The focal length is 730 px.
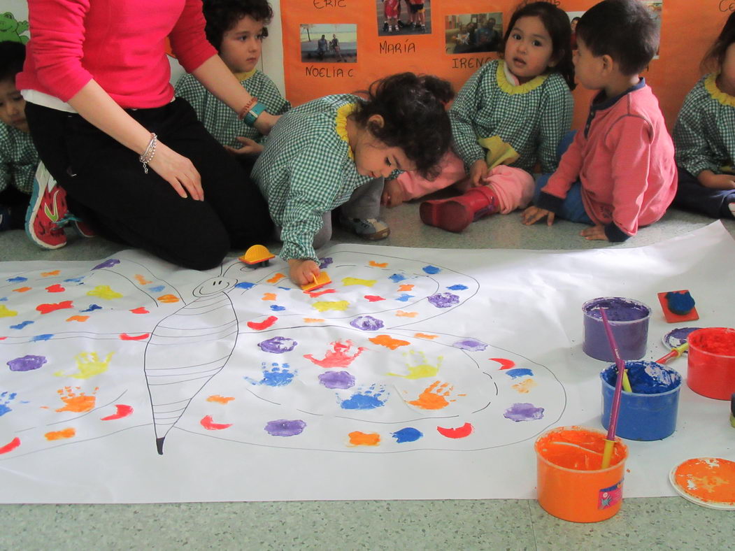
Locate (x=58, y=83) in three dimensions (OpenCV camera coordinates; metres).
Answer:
(-0.58, -0.36, 1.38)

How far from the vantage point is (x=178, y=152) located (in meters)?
1.64

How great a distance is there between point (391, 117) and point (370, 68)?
78cm

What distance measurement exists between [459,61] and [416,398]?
4.59 ft

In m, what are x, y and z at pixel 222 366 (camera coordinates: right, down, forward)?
(-0.22, 0.14, 1.11)

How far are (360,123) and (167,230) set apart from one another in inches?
18.0

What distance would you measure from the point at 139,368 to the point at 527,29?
1.40 metres

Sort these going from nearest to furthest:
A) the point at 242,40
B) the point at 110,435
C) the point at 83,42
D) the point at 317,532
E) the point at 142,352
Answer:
the point at 317,532, the point at 110,435, the point at 142,352, the point at 83,42, the point at 242,40

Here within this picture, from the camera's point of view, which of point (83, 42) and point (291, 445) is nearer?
point (291, 445)

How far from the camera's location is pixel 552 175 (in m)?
1.84

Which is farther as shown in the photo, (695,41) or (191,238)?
(695,41)

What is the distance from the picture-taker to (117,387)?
107cm

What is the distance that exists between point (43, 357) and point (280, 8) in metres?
1.34

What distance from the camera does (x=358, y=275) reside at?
1.47 metres

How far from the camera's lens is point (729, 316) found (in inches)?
47.7

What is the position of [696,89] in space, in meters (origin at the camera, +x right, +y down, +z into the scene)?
(0.87, -0.49, 1.94)

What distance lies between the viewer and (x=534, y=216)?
1806 millimetres

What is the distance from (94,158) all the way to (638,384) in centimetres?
114

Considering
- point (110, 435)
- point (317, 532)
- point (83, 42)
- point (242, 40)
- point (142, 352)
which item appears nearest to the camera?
point (317, 532)

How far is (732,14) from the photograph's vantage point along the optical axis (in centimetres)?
187

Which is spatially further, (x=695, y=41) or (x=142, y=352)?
(x=695, y=41)

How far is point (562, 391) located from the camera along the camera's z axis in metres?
1.01

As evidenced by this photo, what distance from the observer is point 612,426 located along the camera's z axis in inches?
30.3
